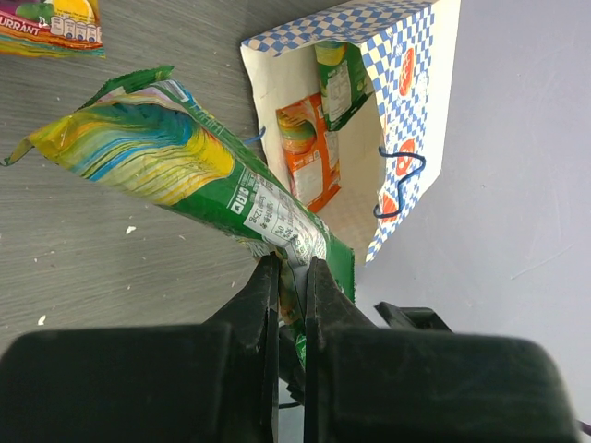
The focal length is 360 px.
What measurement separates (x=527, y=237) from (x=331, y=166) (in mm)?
386

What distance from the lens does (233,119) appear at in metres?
0.424

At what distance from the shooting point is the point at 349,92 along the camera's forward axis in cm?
55.2

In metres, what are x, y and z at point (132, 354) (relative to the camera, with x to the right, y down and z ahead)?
(-0.015, 0.012, 0.033)

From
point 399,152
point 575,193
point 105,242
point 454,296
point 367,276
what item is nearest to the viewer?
point 105,242

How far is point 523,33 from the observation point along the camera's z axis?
624 millimetres

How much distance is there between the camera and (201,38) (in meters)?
0.361

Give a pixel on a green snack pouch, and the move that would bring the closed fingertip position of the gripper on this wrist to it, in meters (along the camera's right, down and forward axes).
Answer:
[185,166], offset (-0.030, -0.033, -0.046)

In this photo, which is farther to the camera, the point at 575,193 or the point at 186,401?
the point at 575,193

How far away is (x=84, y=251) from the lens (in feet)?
1.068

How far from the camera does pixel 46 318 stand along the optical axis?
314 mm

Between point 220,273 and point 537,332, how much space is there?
0.586 metres

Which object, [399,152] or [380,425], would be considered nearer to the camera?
[380,425]

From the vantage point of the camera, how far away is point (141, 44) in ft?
1.035

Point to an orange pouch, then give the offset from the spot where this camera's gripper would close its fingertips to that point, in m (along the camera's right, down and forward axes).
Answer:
(310, 161), offset (0.024, -0.108, 0.382)

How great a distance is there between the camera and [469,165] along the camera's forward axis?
2.279ft

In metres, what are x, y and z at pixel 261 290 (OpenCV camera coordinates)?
(-0.010, 0.019, 0.104)

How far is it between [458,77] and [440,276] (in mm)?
394
